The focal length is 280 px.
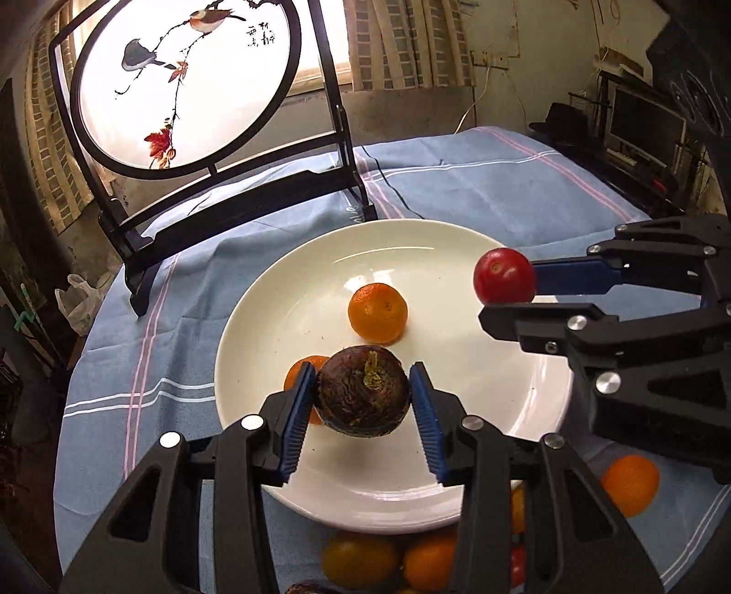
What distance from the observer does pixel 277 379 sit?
0.655 feet

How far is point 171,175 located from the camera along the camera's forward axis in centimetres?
26.2

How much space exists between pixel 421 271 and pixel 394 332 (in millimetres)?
81

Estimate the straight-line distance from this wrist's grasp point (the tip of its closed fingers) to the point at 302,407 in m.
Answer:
0.042

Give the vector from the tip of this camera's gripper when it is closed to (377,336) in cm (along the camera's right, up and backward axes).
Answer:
(1.1, 1.0, -6.4)

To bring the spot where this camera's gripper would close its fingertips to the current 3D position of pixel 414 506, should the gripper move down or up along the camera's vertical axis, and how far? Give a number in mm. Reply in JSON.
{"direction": "down", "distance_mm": 73}

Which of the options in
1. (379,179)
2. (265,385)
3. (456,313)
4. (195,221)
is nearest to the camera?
(265,385)

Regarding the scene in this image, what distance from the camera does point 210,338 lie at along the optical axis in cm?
24.7

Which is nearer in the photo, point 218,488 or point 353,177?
point 218,488

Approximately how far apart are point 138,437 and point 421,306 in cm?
28.7

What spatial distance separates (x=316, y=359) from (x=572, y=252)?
11.54 inches

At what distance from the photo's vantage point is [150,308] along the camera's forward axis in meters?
0.296

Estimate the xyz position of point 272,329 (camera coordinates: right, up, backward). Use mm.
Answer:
(-74, -24, -227)

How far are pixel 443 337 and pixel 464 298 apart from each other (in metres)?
0.044

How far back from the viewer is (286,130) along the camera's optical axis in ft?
2.780

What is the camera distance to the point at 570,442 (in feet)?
0.430

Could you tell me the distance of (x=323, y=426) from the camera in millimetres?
171

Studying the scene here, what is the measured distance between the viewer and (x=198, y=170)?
0.908 feet

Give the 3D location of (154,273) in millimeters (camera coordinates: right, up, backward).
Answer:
(-323, 42, -350)

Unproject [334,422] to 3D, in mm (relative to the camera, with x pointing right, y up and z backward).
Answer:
(-11, -49, -106)

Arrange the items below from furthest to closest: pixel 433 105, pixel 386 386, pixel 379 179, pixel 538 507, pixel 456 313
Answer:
pixel 433 105, pixel 379 179, pixel 456 313, pixel 386 386, pixel 538 507

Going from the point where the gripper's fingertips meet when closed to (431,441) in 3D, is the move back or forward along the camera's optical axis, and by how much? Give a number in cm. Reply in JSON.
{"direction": "back", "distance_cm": 5.2}

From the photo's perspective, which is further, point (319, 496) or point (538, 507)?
point (319, 496)

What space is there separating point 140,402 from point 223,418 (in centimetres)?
14.0

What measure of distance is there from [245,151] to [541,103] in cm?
130.6

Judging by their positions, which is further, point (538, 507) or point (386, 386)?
point (386, 386)

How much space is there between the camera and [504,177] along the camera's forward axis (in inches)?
14.92
